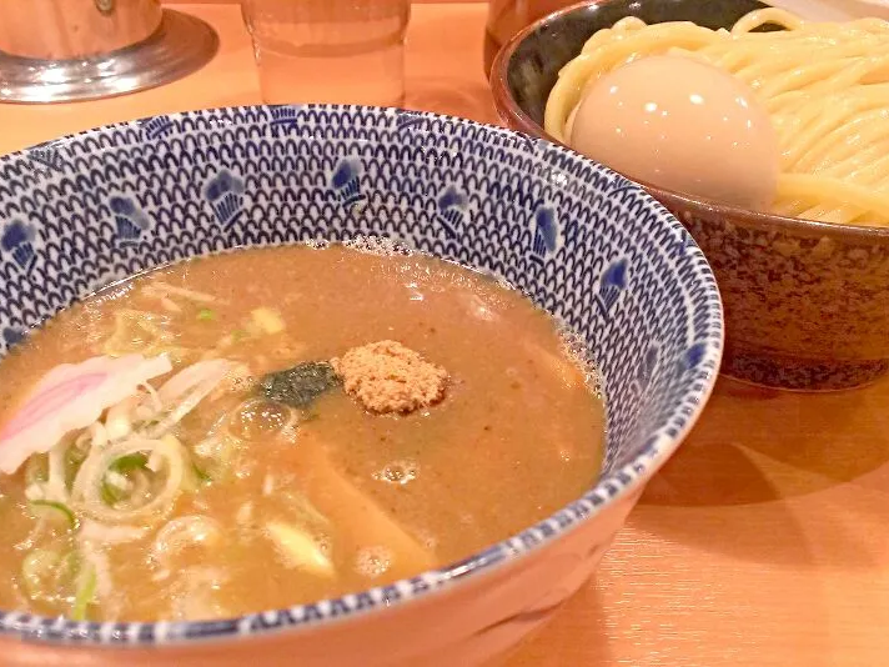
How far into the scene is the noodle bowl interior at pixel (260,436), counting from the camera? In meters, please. Maybe 0.27 meters.
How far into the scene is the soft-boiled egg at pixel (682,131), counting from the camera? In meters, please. Maybe 0.30 meters.
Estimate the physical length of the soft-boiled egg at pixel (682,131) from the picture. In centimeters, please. It measures roughly 5 centimeters.
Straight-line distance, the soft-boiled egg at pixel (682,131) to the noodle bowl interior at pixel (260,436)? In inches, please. approx 5 inches
